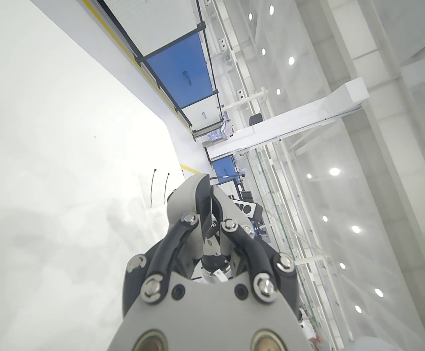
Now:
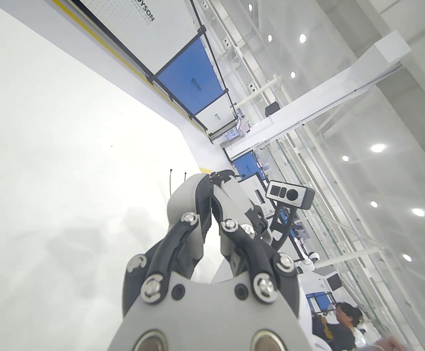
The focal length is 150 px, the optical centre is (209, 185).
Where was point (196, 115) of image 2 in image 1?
[183, 109]
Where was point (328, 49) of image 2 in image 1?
[312, 75]
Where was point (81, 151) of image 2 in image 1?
[63, 140]
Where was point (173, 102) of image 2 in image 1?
[160, 90]
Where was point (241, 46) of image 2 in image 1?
[236, 51]
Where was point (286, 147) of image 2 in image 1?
[263, 157]
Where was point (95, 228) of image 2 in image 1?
[71, 225]
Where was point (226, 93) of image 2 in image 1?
[216, 95]
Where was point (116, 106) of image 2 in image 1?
[104, 92]
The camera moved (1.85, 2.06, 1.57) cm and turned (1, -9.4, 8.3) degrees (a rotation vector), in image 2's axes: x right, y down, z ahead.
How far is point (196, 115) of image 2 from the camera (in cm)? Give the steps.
Same point in image 1: (183, 109)
Lens distortion: small
Without the rotation = (183, 109) rotated by (-1, 9.4, -8.3) degrees = (198, 116)
Parallax in x = 198 - 196 = 2 px, too small to triangulate
Estimated depth: about 315.6 cm
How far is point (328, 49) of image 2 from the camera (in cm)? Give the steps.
Same point in image 1: (312, 75)
Lens distortion: too large to triangulate
Estimated depth: about 257.9 cm
